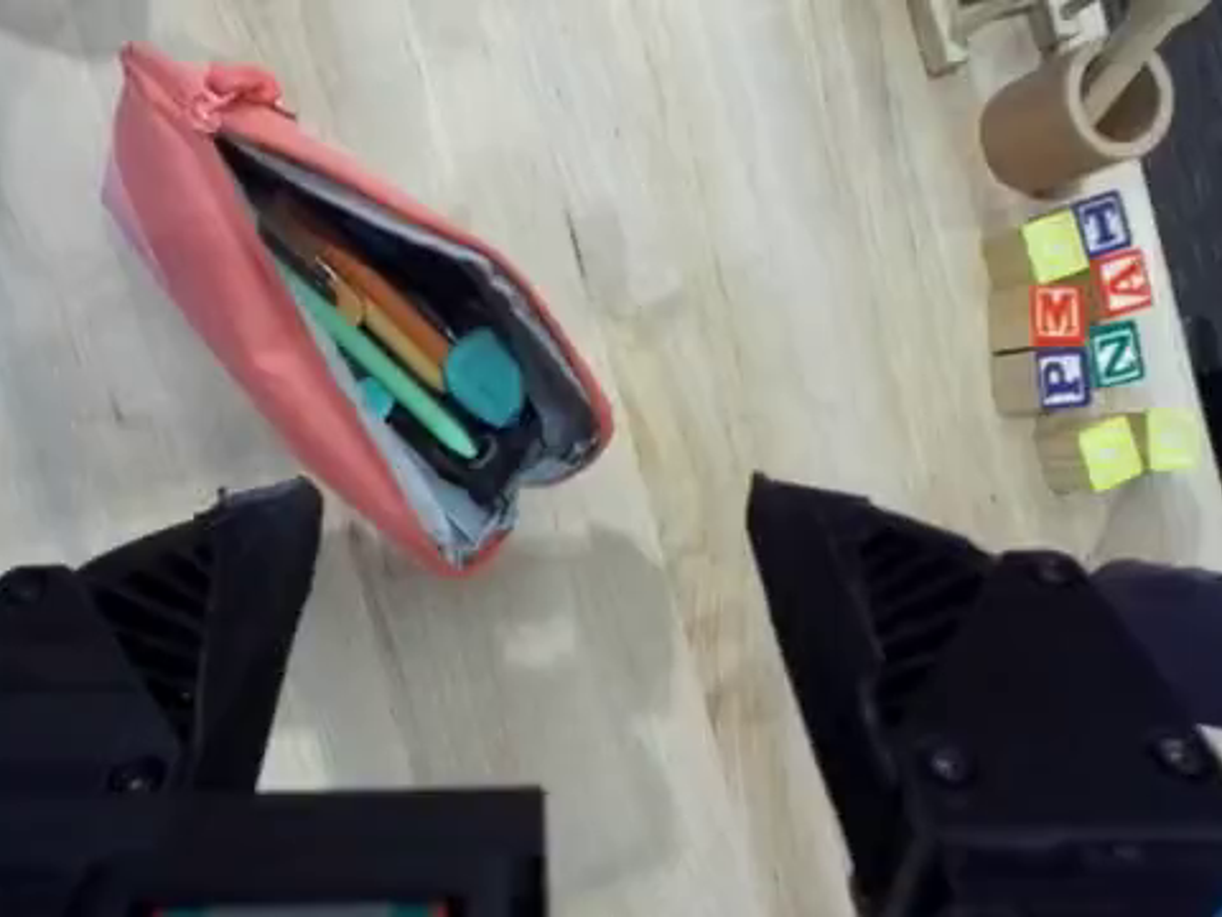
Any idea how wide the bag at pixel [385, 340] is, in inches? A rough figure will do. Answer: It's about 4 inches across.
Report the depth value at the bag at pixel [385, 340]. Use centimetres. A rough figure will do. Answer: I'd say 38 centimetres.
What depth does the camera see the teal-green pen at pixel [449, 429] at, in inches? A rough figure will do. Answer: About 15 inches from the camera.
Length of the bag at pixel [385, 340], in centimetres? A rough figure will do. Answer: Looks like 21 centimetres.
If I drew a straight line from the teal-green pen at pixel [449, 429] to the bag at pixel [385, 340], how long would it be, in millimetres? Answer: Roughly 45 millimetres in a straight line.
